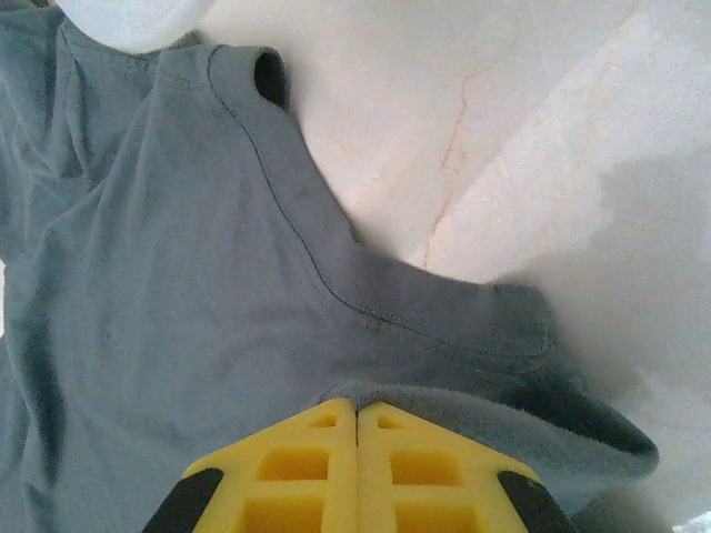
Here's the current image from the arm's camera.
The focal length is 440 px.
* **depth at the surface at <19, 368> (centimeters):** 36.5
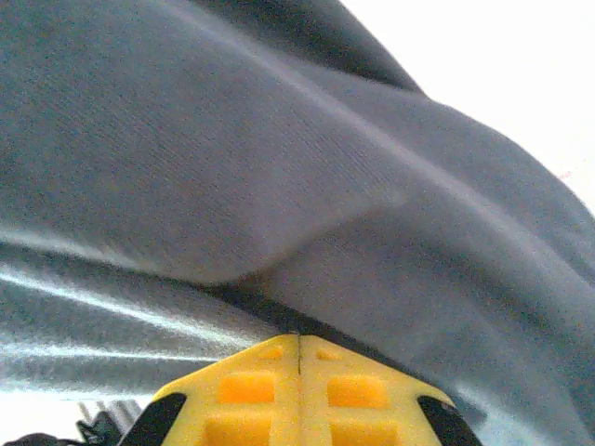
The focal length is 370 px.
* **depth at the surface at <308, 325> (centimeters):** 10.3
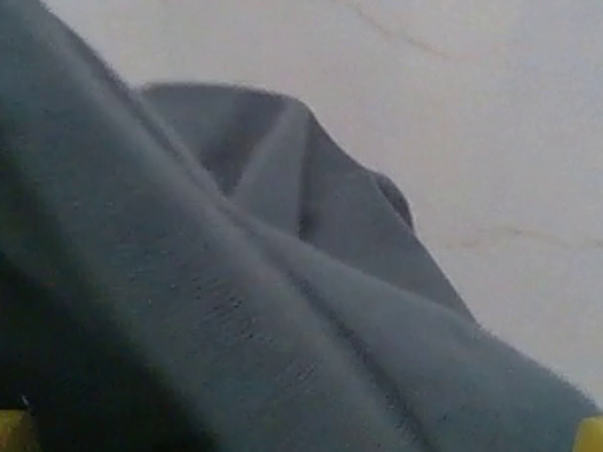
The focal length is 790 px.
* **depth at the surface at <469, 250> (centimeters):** 31.7
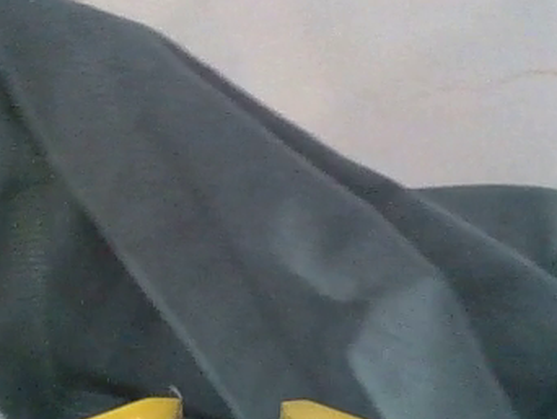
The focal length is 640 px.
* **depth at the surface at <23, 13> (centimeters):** 11.1
